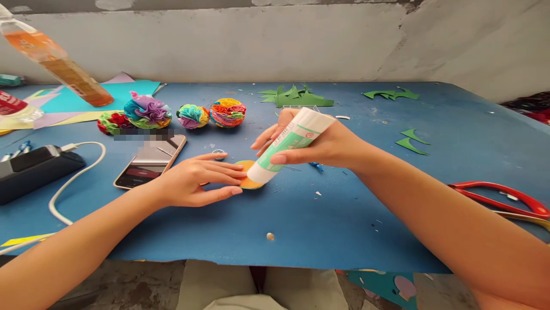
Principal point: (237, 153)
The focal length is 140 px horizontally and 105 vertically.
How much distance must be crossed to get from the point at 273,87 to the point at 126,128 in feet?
1.465

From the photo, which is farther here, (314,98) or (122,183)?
(314,98)

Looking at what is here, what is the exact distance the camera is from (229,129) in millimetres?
329

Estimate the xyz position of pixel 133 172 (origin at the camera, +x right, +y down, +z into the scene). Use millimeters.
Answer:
(-189, 45, 246)

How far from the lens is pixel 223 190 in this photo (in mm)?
163

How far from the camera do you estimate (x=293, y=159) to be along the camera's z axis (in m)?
0.117

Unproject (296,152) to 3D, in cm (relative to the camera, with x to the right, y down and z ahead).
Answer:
(5.0, -0.2, 11.6)

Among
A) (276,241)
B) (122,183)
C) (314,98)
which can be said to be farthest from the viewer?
(314,98)

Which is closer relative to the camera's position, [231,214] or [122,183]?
[231,214]

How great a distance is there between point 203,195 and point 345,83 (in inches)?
25.30

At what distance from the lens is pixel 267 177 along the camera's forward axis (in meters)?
0.160

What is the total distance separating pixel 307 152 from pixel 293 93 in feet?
1.176

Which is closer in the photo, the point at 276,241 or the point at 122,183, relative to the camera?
the point at 276,241

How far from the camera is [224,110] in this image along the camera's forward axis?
0.886 ft

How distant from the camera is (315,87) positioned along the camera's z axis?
1.479 feet

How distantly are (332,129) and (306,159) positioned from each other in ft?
0.159

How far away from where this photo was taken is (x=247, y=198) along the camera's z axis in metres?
0.218

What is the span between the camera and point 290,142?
122 millimetres

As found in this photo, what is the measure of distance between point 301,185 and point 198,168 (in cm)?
17.7

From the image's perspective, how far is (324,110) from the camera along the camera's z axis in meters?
0.365

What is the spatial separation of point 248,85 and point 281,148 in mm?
445

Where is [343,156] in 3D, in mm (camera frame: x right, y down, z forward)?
(97, 3, 124)

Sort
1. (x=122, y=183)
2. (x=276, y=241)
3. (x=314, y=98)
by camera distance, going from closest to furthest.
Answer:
(x=276, y=241) < (x=122, y=183) < (x=314, y=98)
